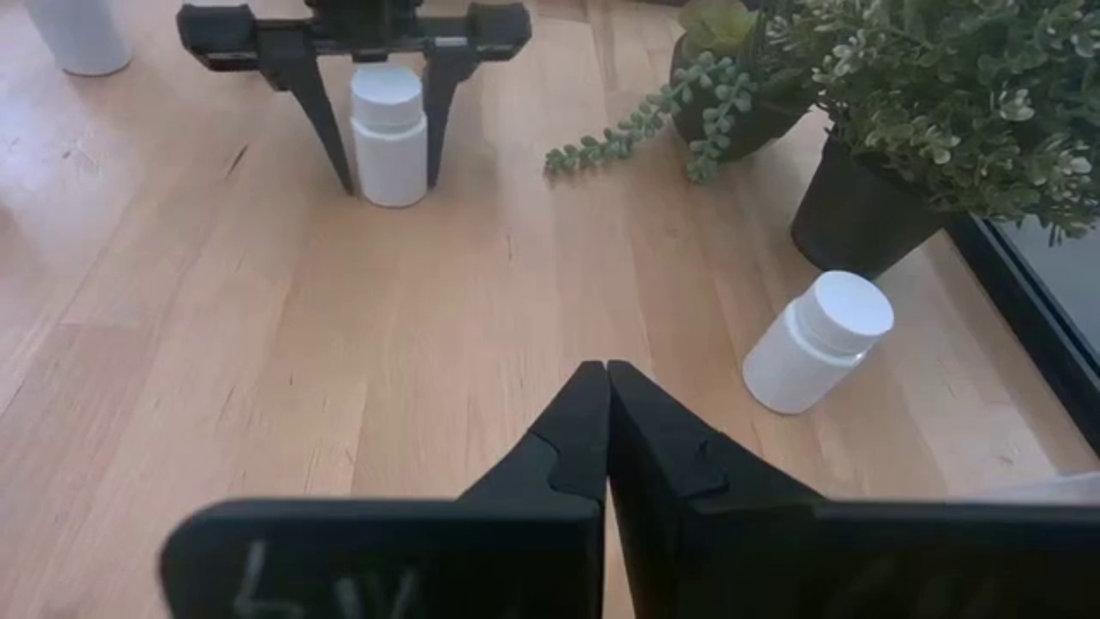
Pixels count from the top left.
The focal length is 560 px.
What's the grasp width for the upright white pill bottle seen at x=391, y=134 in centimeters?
3.9 centimetres

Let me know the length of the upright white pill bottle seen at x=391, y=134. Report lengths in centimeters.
7.8 centimetres

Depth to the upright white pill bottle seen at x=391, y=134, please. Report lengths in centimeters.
29.9 centimetres

